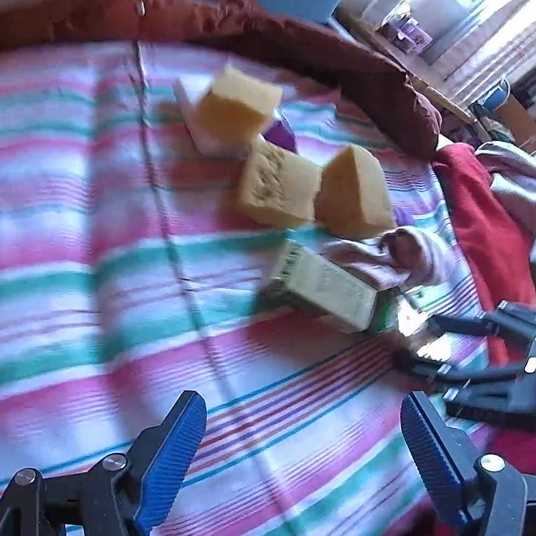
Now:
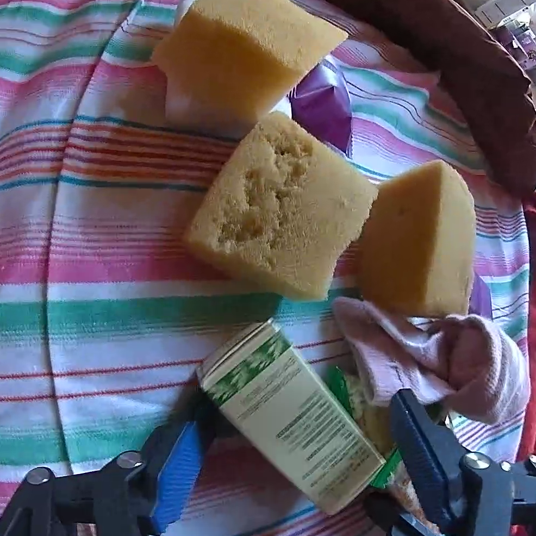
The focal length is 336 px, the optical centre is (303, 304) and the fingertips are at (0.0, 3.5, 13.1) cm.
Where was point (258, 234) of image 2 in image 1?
[272, 195]
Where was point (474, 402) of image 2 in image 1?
[423, 274]
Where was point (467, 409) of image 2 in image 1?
[421, 280]
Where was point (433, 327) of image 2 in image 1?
[380, 242]
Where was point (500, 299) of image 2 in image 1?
[430, 227]
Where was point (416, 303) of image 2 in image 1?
[359, 219]
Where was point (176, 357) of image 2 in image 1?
[247, 265]
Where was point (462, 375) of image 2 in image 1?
[409, 262]
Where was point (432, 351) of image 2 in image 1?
[386, 255]
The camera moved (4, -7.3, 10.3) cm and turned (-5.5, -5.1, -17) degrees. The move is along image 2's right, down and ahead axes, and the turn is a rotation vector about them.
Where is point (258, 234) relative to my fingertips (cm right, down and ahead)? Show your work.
Match in image 1: (272, 195)
Lens distortion: small
Without the rotation = (272, 195) rotated by (5.5, 5.1, 17) degrees = (340, 158)
Disparity in x = 340 - 258 = 82 px
Pixels from centre = 340 - 303 = 37 px
Depth = (focal length · move right - pixels from centre · move ahead) / disparity = (336 · 4 - 37 · 10.3) / 82 = (1344 - 381.1) / 82 = 962.9 / 82 = 11.7 cm
Right of the camera = (x - centre x) · depth / focal length = (258 - 303) · 11.7 / 336 = -1.6 cm
Down from the camera = (y - centre y) · depth / focal length = (234 - 304) · 11.7 / 336 = -2.4 cm
Offset = (right, down, depth) - fingertips = (-1.6, -2.4, 11.7) - (0.0, 3.5, 13.1) = (-1.6, -5.9, -1.4) cm
Between the fingers? no
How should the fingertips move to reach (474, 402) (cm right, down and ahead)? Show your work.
Match in image 1: (423, 274)
Lens distortion: too large to triangulate
Depth by eye ≈ 13.0 cm
Right of the camera ≈ 7.6 cm
Down from the camera ≈ 4.3 cm
Offset = (right, down, depth) - fingertips = (7.6, 4.3, 13.0) - (0.0, 3.5, 13.1) = (7.6, 0.8, -0.1) cm
Between the fingers? no
